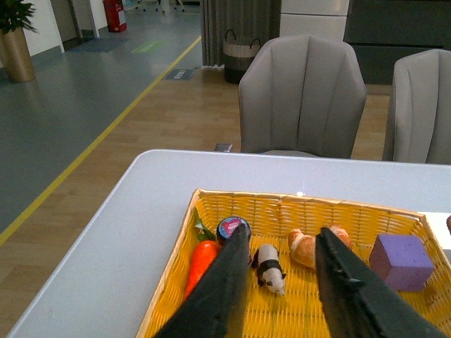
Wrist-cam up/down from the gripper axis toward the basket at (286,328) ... down
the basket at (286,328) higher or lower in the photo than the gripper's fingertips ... lower
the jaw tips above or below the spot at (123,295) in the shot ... above
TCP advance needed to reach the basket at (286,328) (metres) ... 0.183
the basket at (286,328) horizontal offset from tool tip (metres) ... right by 0.038
